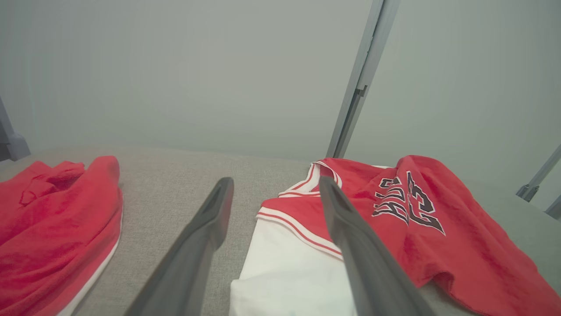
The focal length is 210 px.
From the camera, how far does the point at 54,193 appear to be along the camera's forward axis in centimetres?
19.5

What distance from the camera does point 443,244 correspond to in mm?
259

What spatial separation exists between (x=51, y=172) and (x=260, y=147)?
1.706 ft

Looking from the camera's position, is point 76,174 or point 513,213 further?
point 513,213

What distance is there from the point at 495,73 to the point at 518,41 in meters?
0.106

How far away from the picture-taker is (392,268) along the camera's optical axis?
6.1cm

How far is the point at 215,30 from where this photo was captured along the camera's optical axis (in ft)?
1.728

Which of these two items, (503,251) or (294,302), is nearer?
(294,302)

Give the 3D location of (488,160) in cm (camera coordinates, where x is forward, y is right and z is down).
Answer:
(83.6, 83.2, -2.1)

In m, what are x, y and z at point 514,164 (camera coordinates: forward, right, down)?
(0.854, 0.973, -0.007)

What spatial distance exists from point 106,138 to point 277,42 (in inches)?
21.93

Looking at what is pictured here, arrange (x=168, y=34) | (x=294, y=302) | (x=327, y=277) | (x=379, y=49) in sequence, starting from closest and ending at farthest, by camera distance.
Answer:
(x=294, y=302)
(x=327, y=277)
(x=168, y=34)
(x=379, y=49)

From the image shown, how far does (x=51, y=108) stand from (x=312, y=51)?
727mm

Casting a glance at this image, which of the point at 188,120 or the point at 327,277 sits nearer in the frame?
the point at 327,277

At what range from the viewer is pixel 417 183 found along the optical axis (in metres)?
0.355

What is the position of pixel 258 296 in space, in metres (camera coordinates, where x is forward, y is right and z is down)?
(0.167, -0.018, 0.103)

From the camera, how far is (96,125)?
590 mm

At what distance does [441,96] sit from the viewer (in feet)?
2.269

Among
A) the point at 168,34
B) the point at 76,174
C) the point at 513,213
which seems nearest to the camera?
the point at 76,174

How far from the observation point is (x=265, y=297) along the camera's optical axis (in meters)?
0.168

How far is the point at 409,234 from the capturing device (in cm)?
25.0

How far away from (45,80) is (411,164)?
0.869 m

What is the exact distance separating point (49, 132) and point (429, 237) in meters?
0.920
